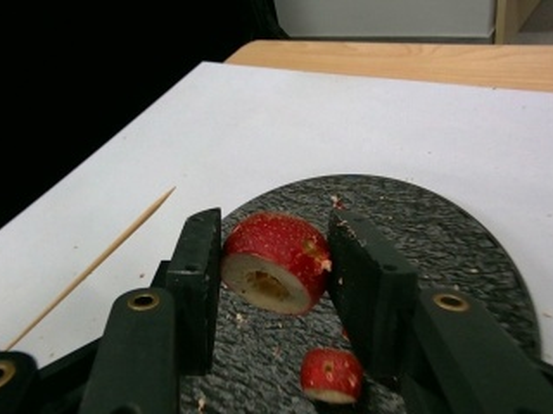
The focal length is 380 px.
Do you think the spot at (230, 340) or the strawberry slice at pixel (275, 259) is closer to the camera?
The strawberry slice at pixel (275, 259) is the nearer one.
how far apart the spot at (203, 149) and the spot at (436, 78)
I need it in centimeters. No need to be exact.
Around 24 centimeters.
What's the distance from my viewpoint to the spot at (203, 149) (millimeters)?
Roughly 406 millimeters.
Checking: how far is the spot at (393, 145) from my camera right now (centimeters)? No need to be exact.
Looks like 31 centimeters.
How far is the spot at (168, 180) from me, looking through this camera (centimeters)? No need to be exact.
39 centimeters.
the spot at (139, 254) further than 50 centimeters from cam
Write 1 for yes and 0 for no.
0
